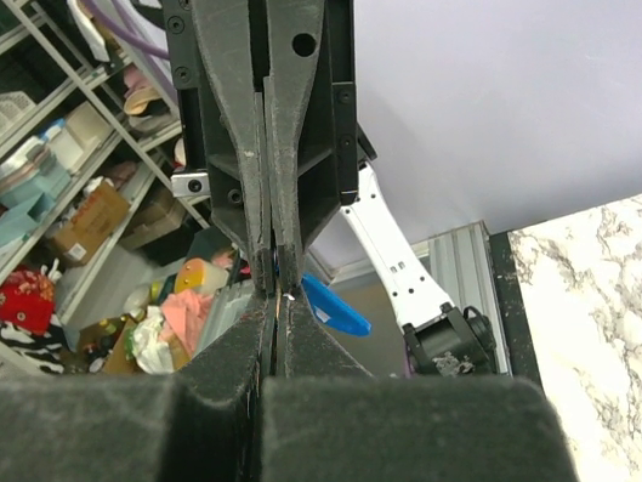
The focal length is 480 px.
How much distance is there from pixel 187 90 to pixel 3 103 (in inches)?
98.74

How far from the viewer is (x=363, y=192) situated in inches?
22.00

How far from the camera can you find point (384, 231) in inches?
21.57

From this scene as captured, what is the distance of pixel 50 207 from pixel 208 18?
2176 millimetres

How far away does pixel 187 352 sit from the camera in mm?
1933

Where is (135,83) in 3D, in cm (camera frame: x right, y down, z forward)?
(-90.1, -76.5, 224.6)

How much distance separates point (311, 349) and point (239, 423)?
0.134 feet

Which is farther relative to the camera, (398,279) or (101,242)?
(101,242)

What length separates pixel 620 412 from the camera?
0.51 m

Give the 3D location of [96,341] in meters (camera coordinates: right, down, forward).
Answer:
(-1.024, 0.459, 2.134)

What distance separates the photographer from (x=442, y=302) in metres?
0.52

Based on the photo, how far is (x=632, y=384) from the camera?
20.40 inches

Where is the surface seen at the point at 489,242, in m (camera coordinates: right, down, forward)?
(0.269, 0.002, 0.772)

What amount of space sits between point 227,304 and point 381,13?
659 millimetres

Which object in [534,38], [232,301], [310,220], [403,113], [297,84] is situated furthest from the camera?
[232,301]

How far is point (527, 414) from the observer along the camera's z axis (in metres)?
0.03

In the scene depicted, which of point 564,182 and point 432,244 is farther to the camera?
point 432,244

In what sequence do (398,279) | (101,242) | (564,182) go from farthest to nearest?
(101,242) → (564,182) → (398,279)

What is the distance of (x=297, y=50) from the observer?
15.6cm

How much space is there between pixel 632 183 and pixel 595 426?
382mm

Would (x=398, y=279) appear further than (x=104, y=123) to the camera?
No

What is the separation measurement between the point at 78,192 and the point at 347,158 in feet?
7.76

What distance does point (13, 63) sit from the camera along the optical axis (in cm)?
230.2
